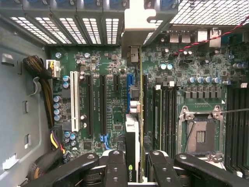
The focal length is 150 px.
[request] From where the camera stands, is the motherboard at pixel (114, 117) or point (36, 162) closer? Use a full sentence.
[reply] Between the motherboard at pixel (114, 117) and point (36, 162), the one closer to the camera is point (36, 162).
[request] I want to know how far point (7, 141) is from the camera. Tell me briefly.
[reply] Point (7, 141) is at a depth of 13.7 cm.
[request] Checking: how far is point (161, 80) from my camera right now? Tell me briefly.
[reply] The image puts point (161, 80) at a depth of 23.3 cm.
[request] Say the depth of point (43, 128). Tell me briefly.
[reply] Point (43, 128) is at a depth of 21.1 cm.
